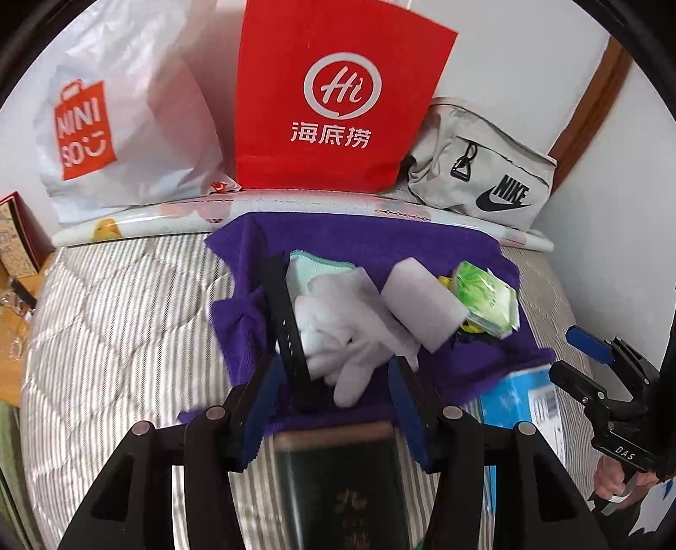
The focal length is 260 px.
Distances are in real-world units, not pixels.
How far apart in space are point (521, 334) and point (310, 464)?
0.294 meters

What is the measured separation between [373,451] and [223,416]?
0.110 metres

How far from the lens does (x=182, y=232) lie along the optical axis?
0.257 meters

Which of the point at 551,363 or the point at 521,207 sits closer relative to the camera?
the point at 551,363

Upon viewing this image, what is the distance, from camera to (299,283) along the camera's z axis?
0.793 ft

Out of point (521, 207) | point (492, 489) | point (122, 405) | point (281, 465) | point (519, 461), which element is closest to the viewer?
point (519, 461)

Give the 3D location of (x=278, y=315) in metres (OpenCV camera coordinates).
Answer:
(-0.048, 0.032, 0.207)

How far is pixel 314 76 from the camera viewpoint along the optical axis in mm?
218

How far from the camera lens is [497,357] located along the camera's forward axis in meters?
0.266

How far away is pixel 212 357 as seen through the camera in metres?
0.203

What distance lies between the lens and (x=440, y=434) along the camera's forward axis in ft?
0.218

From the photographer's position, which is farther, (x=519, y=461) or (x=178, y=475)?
(x=178, y=475)

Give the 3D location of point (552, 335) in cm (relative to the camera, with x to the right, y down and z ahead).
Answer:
(36.8, 9.4, 33.3)

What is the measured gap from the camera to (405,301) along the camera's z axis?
9.38 inches

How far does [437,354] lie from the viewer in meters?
0.250

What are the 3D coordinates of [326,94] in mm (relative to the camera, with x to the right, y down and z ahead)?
(-12, -197, 240)

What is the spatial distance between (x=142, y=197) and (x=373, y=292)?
0.269 meters

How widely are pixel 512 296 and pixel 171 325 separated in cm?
34.2

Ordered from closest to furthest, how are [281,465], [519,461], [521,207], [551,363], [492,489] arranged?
[519,461] < [281,465] < [492,489] < [551,363] < [521,207]

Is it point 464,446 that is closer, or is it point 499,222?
point 464,446

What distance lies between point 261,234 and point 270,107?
14.6 cm

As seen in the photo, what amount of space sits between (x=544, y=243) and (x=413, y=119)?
406mm

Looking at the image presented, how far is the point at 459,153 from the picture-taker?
0.334 metres
